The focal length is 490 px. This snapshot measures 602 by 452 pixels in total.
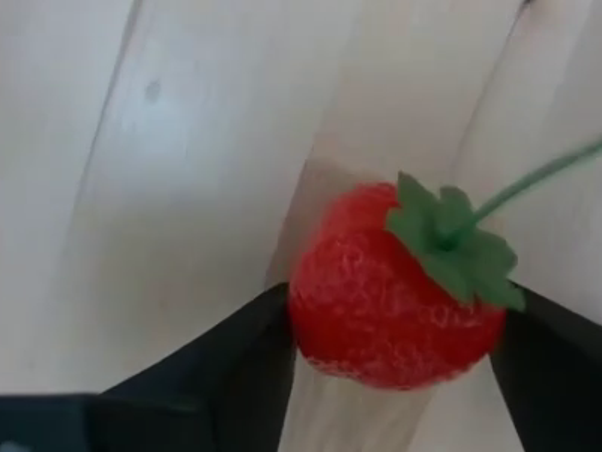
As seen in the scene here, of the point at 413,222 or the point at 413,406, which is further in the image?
the point at 413,406

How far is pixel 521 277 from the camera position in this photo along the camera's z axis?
10.9 cm

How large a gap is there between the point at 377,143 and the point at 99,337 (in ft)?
0.251

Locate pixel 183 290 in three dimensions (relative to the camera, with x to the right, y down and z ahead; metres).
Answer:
(-0.026, 0.014, 0.112)

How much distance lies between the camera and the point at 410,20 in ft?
0.328

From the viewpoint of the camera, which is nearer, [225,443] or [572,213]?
[225,443]

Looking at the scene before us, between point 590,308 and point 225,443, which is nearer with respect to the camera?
point 225,443

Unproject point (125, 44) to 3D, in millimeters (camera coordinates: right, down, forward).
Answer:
(-36, -38, 103)

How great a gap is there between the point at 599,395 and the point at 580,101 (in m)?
0.068

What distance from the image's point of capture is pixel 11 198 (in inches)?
4.33

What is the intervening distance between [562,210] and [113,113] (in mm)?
101

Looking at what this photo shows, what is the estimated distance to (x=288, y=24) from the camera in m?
0.101

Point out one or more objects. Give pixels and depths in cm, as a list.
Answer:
- red strawberry (386,305): 8.1 cm

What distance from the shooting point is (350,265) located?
8.4 cm

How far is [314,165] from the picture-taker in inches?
4.18

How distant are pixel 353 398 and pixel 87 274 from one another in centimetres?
6.7

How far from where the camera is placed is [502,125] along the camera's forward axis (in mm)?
103

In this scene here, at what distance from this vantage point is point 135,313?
11.4 centimetres
